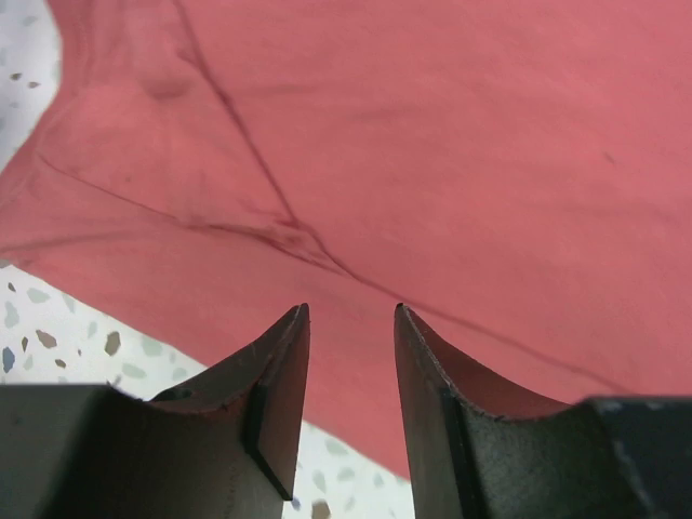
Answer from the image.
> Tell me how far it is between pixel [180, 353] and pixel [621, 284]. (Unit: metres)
0.303 m
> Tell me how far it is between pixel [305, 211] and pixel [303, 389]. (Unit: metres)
0.174 m
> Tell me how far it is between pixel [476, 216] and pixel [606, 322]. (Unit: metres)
0.103 m
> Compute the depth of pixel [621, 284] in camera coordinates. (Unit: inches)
10.1 in
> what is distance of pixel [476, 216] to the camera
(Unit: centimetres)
26.7 cm
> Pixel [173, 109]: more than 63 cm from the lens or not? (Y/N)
N
